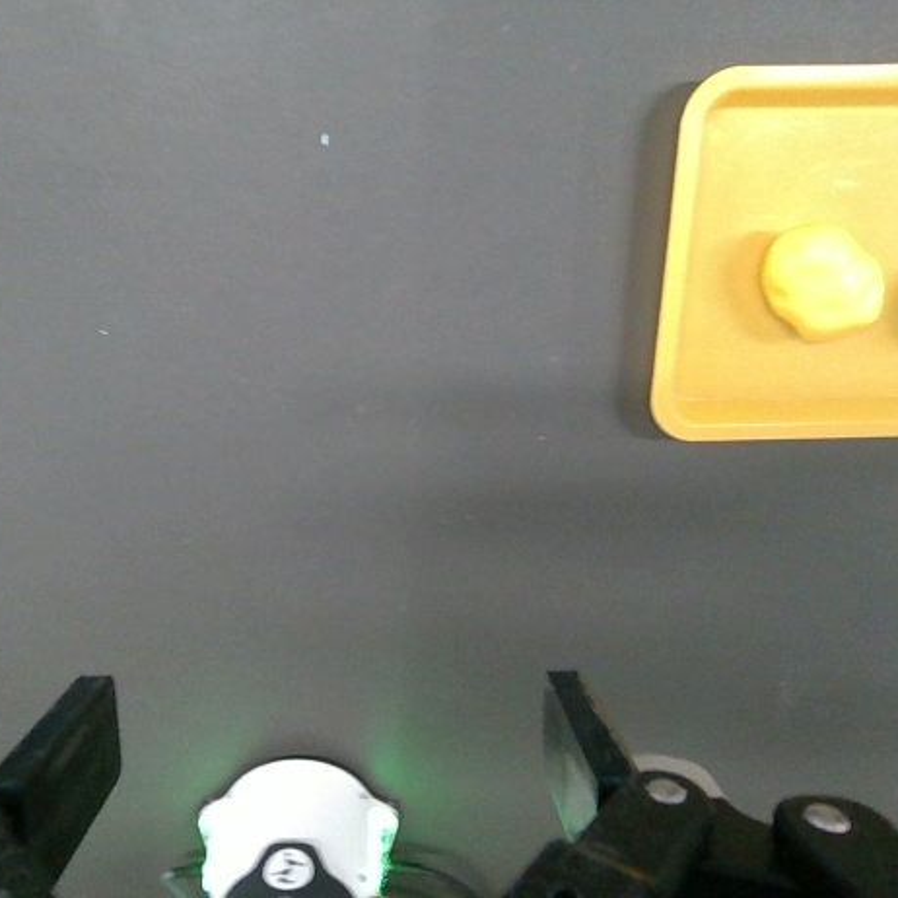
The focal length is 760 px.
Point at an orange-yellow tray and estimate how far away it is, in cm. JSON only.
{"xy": [883, 150], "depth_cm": 53.1}
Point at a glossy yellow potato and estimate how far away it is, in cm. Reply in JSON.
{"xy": [823, 280], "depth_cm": 51.4}
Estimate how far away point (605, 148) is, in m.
0.530
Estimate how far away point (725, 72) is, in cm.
49.6
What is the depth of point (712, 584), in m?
0.649
